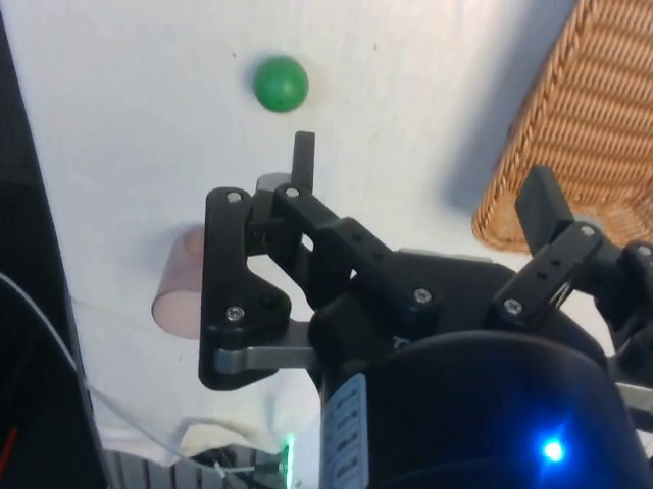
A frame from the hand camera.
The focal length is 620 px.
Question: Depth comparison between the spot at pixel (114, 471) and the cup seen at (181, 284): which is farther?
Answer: spot at pixel (114, 471)

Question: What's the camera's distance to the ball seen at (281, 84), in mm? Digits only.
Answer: 478

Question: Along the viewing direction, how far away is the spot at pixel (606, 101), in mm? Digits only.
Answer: 513

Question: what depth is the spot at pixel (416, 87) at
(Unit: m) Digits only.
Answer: 0.520

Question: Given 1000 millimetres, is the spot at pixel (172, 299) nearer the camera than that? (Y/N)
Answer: Y

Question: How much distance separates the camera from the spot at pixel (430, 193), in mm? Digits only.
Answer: 594

